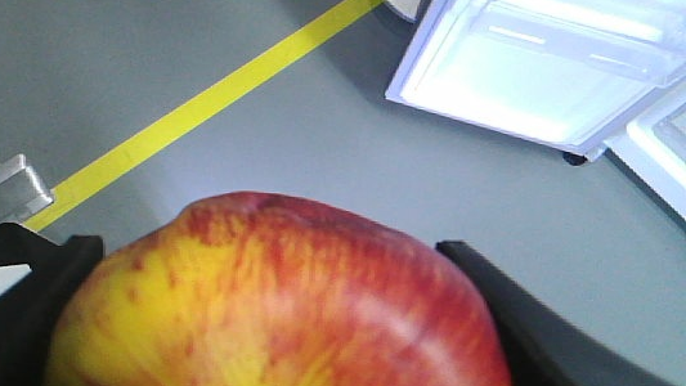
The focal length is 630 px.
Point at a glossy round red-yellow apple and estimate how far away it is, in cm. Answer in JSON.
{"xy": [269, 326], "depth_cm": 8.2}
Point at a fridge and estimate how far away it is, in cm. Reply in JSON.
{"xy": [550, 36], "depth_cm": 83.6}
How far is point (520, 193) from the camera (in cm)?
118.3
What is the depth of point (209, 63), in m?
1.263
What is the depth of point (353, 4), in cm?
134.8
